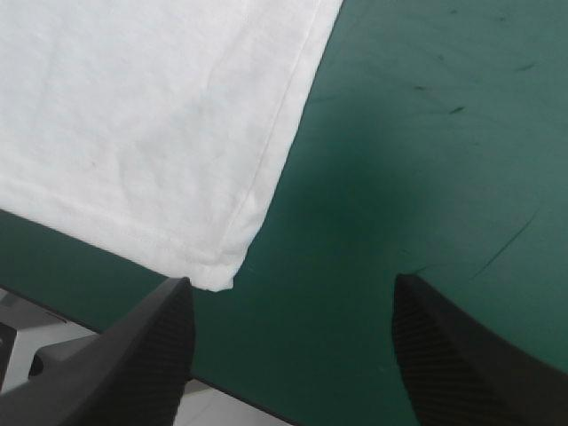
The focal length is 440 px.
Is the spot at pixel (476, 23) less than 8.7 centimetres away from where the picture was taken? no
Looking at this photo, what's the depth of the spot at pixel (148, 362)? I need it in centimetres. 8.9
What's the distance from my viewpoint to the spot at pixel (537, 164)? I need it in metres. 0.195
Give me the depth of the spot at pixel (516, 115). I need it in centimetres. 19.3
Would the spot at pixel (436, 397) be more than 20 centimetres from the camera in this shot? no
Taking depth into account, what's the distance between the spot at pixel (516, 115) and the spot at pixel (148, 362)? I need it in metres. 0.179
